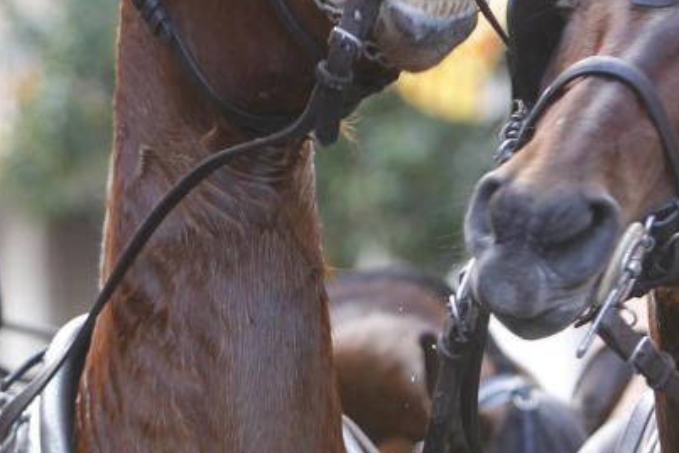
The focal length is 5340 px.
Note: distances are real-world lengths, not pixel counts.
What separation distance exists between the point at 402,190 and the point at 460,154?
0.49 metres

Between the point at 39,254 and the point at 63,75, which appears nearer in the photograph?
the point at 63,75

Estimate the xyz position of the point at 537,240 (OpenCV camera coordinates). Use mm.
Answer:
(276, 20, 7423)

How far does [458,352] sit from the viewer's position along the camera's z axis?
873 cm

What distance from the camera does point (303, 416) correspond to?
26.6 feet

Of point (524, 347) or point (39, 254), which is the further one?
point (39, 254)

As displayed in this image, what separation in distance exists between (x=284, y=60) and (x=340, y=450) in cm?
76

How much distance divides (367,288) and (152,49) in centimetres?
537

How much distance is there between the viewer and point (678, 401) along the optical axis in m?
8.34

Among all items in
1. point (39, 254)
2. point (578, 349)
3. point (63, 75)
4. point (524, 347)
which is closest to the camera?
point (578, 349)

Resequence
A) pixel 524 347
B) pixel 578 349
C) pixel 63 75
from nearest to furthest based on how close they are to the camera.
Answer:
1. pixel 578 349
2. pixel 524 347
3. pixel 63 75

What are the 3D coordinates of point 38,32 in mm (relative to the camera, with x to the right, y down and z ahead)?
(-2084, -1337, 36866)

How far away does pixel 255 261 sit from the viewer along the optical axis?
26.5 ft

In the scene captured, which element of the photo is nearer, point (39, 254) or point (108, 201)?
point (108, 201)

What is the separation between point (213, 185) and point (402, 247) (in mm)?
24604

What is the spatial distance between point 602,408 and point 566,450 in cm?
135

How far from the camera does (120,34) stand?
829cm

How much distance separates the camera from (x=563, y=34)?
8376 mm

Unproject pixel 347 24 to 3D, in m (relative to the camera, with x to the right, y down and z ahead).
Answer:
(0.01, -0.28, 7.39)

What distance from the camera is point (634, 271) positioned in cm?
767

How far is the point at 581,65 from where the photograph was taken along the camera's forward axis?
7966mm

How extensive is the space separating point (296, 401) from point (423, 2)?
0.92 m

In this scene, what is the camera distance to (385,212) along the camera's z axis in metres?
32.7
